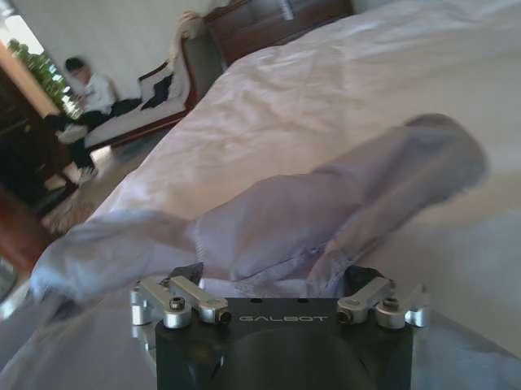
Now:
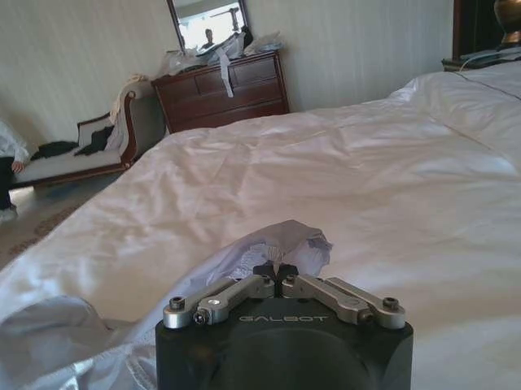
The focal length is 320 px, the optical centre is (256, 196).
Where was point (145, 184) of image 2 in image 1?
[226, 103]
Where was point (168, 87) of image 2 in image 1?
[220, 20]
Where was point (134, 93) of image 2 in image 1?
[188, 32]
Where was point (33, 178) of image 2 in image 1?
[109, 136]
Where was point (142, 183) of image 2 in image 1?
[223, 103]
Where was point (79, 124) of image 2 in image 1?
[140, 79]
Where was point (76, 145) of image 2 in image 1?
[140, 101]
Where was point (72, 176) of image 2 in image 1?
[142, 131]
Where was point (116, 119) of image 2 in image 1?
[174, 64]
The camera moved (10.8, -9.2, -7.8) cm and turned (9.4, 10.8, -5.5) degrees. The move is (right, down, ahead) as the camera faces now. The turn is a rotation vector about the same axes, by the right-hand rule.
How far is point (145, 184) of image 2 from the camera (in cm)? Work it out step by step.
In image 1: (226, 103)
Lens distortion: small
Without the rotation = (226, 103) rotated by (-9.4, -10.8, 5.5) degrees = (172, 150)
Shift in y = 150 - 184 = -34 px
Pixels from centre = 150 - 196 = -46 px
Depth = (focal length * move down - pixels from centre * move ahead) / shift = (320 * (-9.2) - (-46) * (-7.8)) / (-34) = (-2944 - 358.8) / (-34) = -3302.8 / (-34) = 97.1 cm
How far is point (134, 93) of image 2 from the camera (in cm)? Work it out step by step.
In image 1: (188, 32)
Lens distortion: small
Without the rotation = (188, 32) rotated by (-9.4, -10.8, 5.5) degrees = (143, 79)
Shift in y = 79 - 93 = -14 px
Pixels from centre = 79 - 196 = -117 px
Depth = (focal length * move down - pixels from centre * move ahead) / shift = (320 * (-9.2) - (-117) * (-7.8)) / (-14) = (-2944 - 912.6) / (-14) = -3856.6 / (-14) = 275.5 cm
